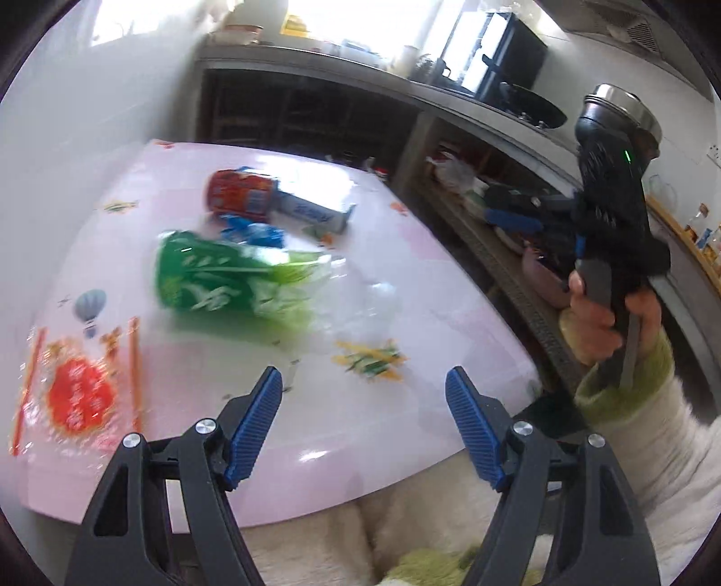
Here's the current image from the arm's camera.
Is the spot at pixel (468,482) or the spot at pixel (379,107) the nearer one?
spot at pixel (468,482)
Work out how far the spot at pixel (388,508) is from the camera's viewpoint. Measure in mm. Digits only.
201
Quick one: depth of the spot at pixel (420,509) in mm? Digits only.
194
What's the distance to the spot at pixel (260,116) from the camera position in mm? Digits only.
1222
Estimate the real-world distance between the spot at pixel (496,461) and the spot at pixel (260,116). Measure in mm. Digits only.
1701
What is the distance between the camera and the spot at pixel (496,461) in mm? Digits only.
66
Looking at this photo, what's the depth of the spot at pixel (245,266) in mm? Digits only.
197
